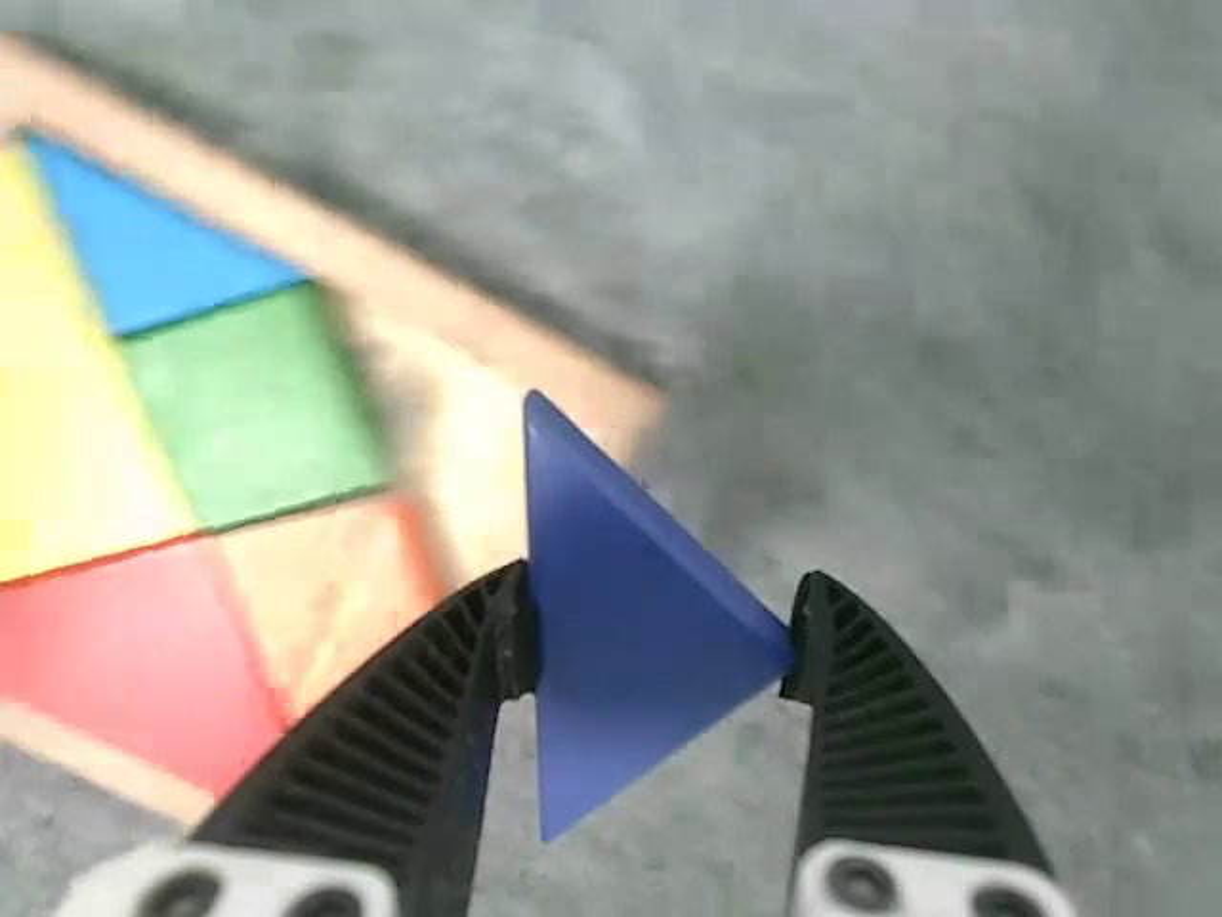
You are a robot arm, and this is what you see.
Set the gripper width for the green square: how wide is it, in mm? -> 35
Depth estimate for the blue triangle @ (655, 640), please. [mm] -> 120
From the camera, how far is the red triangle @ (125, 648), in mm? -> 160
